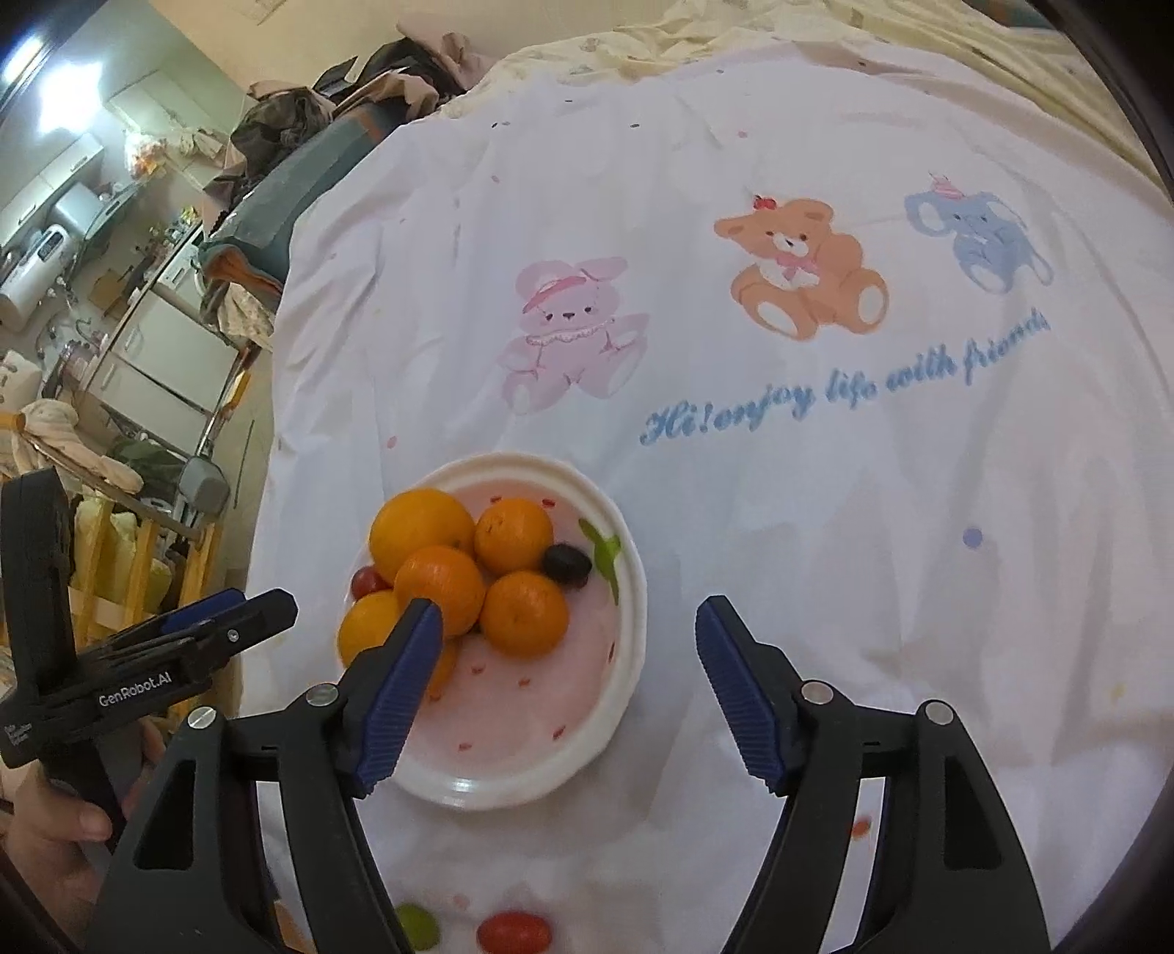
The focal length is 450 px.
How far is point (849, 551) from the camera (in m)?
0.171
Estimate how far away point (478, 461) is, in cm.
26.7
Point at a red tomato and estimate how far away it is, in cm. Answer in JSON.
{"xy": [365, 581], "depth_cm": 24.5}
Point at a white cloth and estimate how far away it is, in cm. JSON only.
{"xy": [927, 511], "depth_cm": 16.0}
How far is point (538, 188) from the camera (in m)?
0.387
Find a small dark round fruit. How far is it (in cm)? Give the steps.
Position in the image: (564, 561)
Edges: (543, 553), (588, 576)
Span in pixels = √((588 − 543)² + (576 − 553)²) = 51 px
Actual span ≈ 2.5 cm
Distance from the camera = focal length × actual span ÷ span in pixels = 450 × 2.5 ÷ 51 = 22.1 cm
